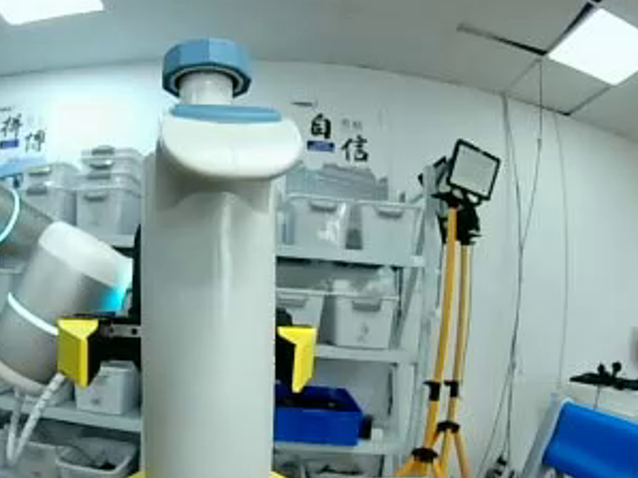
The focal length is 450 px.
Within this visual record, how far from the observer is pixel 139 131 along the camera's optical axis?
2.509 meters

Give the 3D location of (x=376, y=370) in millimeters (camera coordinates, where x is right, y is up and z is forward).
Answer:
(337, -709, 2421)

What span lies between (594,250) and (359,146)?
71.68 inches

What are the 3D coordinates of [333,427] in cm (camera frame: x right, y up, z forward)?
(8.7, -78.3, 178.4)

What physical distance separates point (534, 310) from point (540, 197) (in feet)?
2.418

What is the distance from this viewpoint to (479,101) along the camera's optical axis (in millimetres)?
2830

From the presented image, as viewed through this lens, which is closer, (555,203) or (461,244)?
(461,244)

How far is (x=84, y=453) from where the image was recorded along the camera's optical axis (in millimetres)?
1765

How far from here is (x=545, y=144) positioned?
9.401 feet

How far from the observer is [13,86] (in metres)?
2.468

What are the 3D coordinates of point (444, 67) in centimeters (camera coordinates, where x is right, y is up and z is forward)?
(83.1, 108.4, 263.3)

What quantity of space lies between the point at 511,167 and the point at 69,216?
263.1 centimetres

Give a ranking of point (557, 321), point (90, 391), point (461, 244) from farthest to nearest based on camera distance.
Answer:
point (557, 321) → point (461, 244) → point (90, 391)

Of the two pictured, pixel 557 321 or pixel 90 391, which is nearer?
pixel 90 391

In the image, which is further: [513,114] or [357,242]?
[513,114]

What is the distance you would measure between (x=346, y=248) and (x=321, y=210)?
0.218 m

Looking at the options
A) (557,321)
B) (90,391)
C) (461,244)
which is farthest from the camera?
(557,321)

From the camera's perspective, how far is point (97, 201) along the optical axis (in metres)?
1.900

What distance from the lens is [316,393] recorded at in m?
2.267

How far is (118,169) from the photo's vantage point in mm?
1917

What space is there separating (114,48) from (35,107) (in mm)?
670

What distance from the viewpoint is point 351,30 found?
2353mm

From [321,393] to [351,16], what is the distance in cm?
200.2
